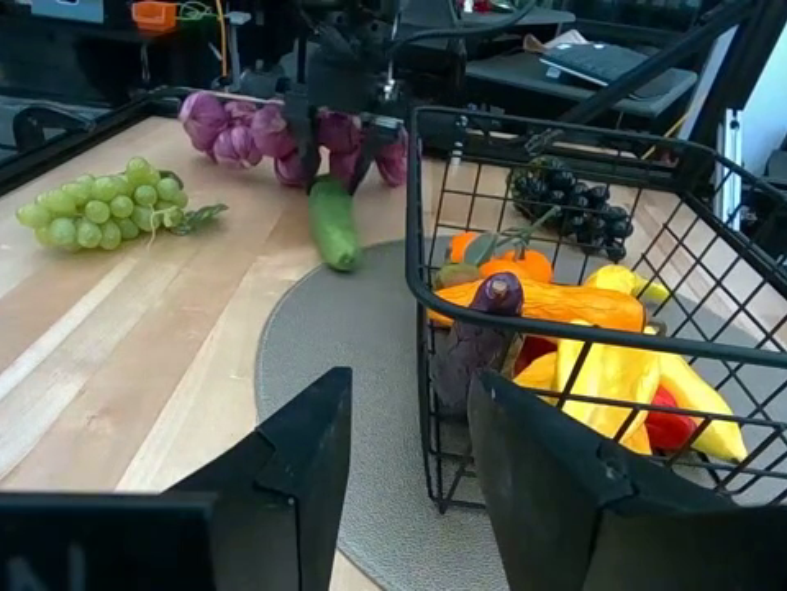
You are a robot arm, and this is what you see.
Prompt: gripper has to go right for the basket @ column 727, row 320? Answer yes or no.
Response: Yes

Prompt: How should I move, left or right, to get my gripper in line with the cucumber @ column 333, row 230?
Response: Left

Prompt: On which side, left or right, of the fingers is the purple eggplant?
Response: Right

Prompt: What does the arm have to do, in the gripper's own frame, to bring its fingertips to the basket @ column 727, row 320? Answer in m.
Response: 0.260 m to the right / 0.094 m down / 0.270 m forward

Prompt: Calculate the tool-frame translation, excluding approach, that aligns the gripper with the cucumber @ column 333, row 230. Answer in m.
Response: 0.037 m to the left / 0.040 m down

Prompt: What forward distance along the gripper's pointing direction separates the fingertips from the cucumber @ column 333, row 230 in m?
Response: About 0.333 m

